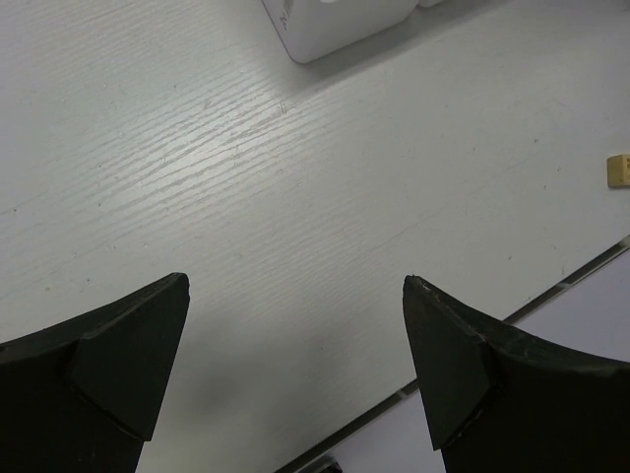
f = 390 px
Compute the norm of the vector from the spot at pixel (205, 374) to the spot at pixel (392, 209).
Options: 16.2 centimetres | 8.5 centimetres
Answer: 16.2 centimetres
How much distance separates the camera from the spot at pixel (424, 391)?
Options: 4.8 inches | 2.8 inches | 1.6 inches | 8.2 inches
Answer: 4.8 inches
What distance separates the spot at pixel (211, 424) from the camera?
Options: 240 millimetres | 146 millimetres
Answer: 240 millimetres
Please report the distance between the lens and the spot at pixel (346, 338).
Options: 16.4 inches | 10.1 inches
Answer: 10.1 inches
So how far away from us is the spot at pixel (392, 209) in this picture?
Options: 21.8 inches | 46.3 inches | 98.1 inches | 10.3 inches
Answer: 10.3 inches
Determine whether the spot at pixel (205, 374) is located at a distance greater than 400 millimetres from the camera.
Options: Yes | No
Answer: No
